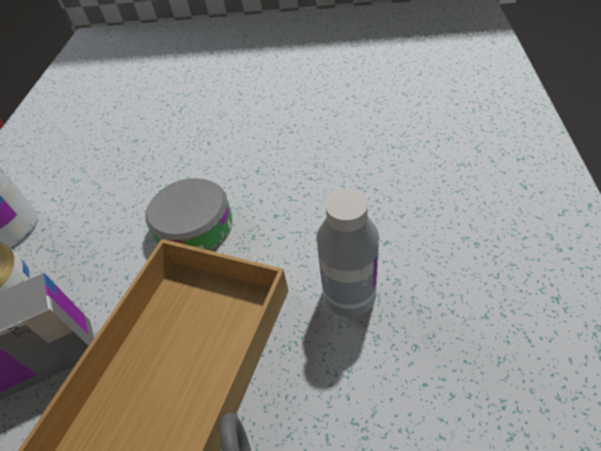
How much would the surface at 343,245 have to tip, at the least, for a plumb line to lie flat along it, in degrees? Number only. 25
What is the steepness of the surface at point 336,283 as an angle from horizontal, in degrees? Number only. 90
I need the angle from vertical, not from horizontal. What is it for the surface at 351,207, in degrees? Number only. 90
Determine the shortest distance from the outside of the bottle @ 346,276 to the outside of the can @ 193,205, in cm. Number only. 11.8
